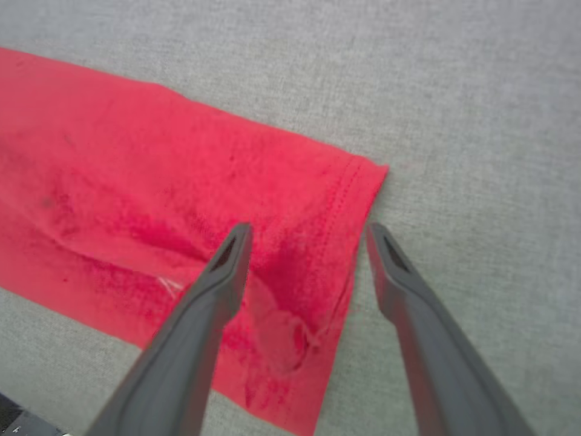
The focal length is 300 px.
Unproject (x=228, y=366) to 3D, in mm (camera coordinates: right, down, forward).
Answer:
(-30, 71, 144)

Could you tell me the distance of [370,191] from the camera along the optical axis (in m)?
0.139

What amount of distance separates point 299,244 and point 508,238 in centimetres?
9.5

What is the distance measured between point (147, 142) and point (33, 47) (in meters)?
0.141

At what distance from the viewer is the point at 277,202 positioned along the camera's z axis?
0.486 feet

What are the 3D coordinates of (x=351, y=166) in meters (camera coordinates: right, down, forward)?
(0.030, -0.025, 0.142)

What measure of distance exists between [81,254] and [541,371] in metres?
0.234

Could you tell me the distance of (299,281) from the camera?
0.464ft

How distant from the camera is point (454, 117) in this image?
142 mm

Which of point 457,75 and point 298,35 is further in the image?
point 298,35

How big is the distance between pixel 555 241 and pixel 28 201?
0.282 m

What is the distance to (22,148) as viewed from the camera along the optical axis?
0.609ft

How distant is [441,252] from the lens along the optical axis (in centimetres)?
13.2

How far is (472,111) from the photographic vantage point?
14.1 centimetres

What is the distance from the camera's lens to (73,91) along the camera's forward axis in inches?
7.31

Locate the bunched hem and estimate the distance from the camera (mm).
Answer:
[352,181], 140 mm

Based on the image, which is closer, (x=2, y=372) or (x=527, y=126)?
(x=527, y=126)

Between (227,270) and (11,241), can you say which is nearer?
(227,270)
